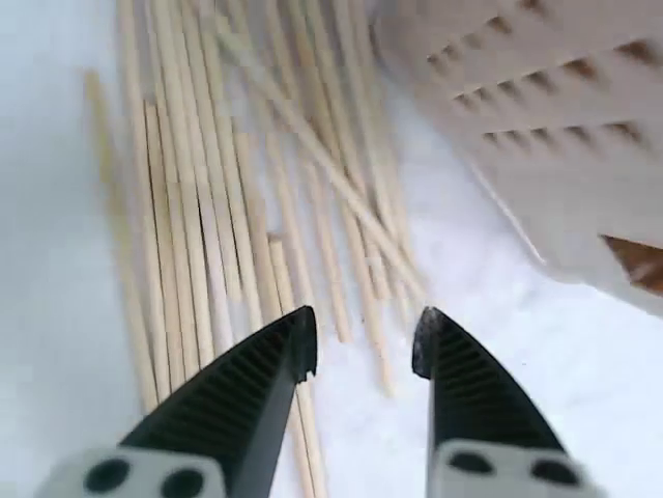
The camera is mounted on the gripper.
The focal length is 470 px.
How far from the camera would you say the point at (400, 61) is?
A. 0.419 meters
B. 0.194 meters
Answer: B.
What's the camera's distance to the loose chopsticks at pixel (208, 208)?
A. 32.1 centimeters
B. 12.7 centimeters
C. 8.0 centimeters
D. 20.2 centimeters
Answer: D.
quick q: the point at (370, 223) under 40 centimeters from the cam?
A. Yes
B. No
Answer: A.
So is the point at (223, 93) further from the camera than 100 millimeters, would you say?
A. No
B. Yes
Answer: B.
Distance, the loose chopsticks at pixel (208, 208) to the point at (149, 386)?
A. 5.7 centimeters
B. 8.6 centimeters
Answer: B.
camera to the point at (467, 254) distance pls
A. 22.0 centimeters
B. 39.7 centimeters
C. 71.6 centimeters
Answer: A.
